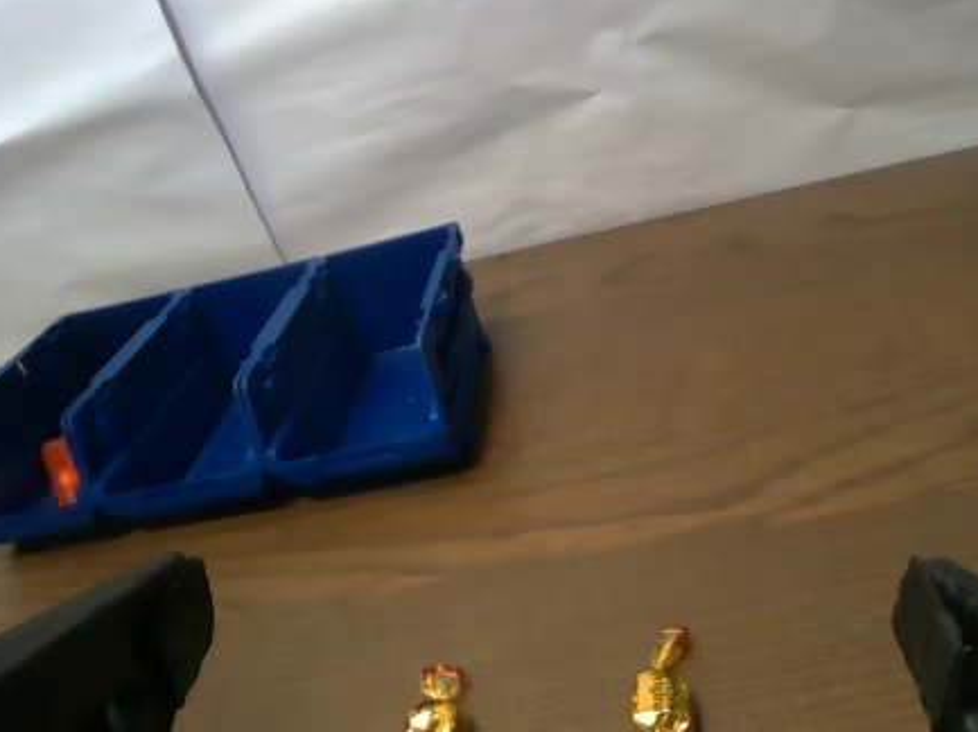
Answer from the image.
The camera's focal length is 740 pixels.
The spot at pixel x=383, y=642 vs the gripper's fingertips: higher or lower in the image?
lower
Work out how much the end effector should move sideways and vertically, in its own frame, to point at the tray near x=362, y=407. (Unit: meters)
0.131 to the left and 0.188 down
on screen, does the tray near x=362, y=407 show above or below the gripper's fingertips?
above
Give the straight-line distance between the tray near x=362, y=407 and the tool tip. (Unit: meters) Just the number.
0.386
